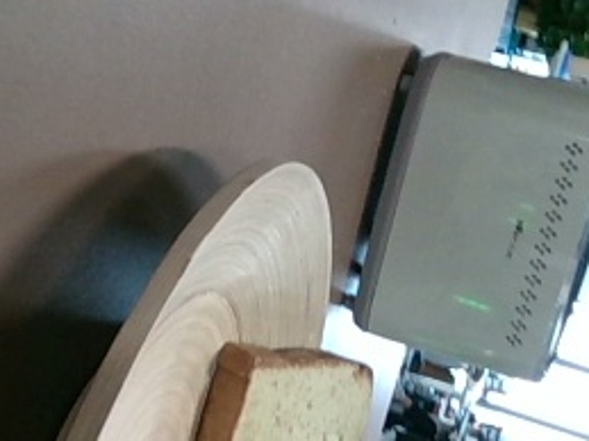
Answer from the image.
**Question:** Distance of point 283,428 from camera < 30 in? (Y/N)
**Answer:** Y

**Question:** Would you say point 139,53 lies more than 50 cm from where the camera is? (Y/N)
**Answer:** N

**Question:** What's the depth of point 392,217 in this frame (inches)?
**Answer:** 28.6 in

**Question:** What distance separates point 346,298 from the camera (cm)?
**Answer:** 75.7 cm

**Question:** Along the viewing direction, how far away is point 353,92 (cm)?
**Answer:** 58.3 cm

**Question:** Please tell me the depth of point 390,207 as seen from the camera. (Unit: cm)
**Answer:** 72.7 cm

